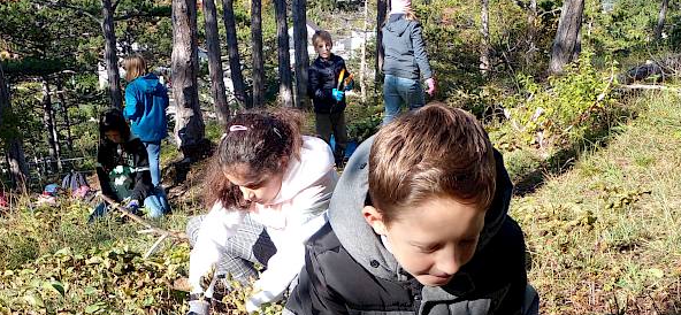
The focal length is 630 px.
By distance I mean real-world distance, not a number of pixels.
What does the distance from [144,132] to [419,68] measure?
2.94 m

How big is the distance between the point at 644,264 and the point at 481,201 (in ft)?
7.48

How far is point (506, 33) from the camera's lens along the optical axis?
470 inches

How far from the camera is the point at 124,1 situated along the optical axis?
25449mm

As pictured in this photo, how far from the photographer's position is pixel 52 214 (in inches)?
191

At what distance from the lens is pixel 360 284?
1.36 m

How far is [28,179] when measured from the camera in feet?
38.6

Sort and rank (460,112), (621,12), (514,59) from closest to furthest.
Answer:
(460,112) < (514,59) < (621,12)

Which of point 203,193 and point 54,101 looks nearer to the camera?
point 203,193

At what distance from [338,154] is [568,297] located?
16.0 ft

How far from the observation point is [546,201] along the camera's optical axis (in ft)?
14.2

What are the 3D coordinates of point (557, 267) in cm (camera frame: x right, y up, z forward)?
(107, -54, 311)

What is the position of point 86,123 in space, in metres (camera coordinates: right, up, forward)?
(-14.36, 1.92, 35.70)

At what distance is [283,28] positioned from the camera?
816 inches

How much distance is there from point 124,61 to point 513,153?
13.6ft

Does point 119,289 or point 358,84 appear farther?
point 358,84

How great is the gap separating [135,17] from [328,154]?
84.5 ft

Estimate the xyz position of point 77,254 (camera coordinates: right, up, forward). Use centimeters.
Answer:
(-150, -55, 358)

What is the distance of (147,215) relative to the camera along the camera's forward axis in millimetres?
5327

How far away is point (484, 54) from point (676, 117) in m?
6.67

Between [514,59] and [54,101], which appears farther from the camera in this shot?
[54,101]

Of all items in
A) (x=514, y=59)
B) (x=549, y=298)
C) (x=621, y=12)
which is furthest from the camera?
(x=621, y=12)

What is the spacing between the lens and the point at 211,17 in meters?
16.6
